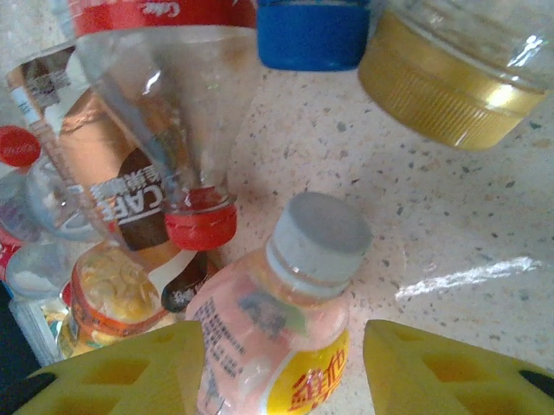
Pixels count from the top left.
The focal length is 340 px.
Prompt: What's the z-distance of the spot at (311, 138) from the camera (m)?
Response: It's about 0.138 m away.

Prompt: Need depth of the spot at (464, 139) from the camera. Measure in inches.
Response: I'd estimate 2.8 in.

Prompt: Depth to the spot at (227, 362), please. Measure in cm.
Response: The camera is 11.3 cm from the spot at (227, 362).

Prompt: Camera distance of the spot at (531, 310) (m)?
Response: Roughly 0.111 m.

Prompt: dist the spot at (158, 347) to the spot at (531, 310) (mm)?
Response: Approximately 117 mm.

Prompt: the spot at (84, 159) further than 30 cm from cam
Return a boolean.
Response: false

